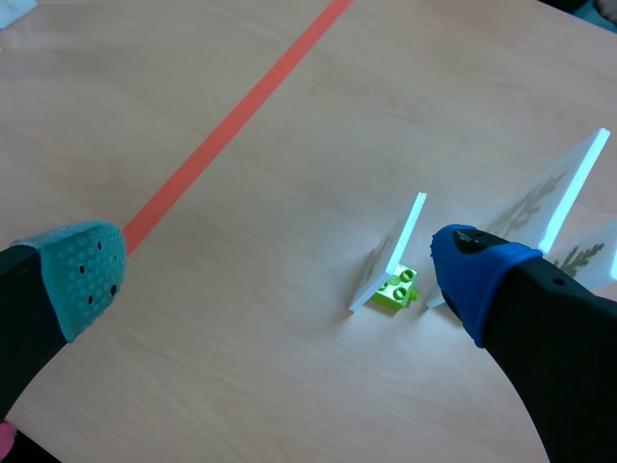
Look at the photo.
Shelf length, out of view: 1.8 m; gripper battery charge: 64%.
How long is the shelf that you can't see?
The shelf is 1.8 m long.
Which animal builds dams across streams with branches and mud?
The beaver
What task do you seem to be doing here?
Grasping or placing an upright white panel
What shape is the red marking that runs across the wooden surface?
A long straight strip
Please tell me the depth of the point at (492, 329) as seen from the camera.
9.1 cm
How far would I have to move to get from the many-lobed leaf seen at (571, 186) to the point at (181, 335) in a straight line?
26.7 cm
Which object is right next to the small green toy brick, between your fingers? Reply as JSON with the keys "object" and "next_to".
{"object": "thin white panel", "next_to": "green toy brick"}
